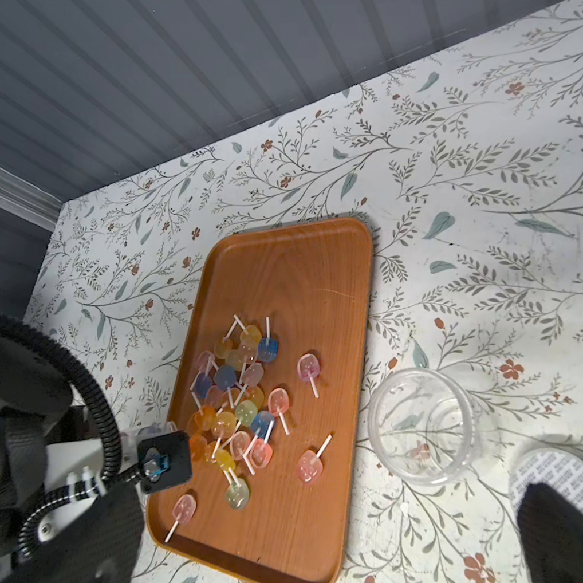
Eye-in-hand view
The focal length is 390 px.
Input: Is the brown tray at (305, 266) within 0.04 meters of the gripper's line of approach? Write 1 for yes and 0 for no.
Output: 0
Input: How far is the brown tray from me, looking through this camera? (in m)
Output: 0.400 meters.
